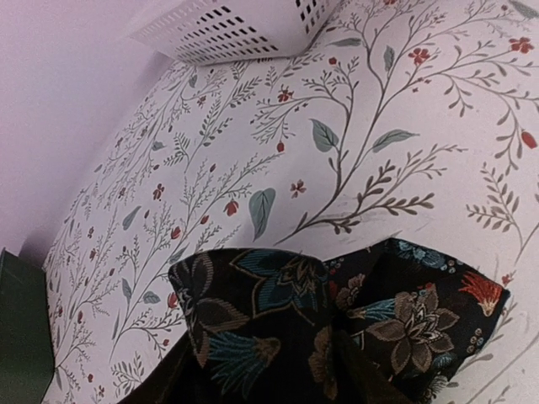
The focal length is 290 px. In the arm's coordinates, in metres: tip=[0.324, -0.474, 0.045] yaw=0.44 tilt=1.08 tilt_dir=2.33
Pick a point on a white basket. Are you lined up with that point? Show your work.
White basket: at (195, 31)
Going straight down, the gripper lands at: (268, 343)
Error right in the picture ≈ -0.057 m
Error up in the picture ≈ 0.236 m
Picture right, in the arm's axes = (cos(yaw), sin(yaw)) = (cos(0.44), sin(0.44)) = (0.905, 0.426)
Picture up, in the arm's axes = (-sin(yaw), cos(yaw)) = (-0.426, 0.905)
Move = error right · picture right + error up · picture up = -0.057 · (0.905, 0.426) + 0.236 · (-0.426, 0.905) = (-0.152, 0.189) m
New position = tip + move = (0.324, -0.474) + (-0.152, 0.189) = (0.172, -0.285) m
Length of the move = √((-0.152)² + 0.189²) = 0.243 m
Lined up (within 0.02 m)? 0.243 ≥ 0.02, so no
